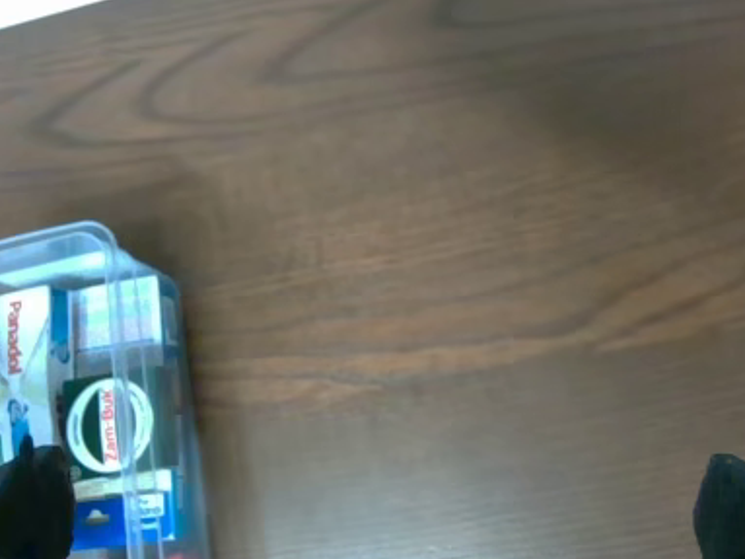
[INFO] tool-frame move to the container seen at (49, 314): 215mm to the left / 121mm down / 279mm forward.
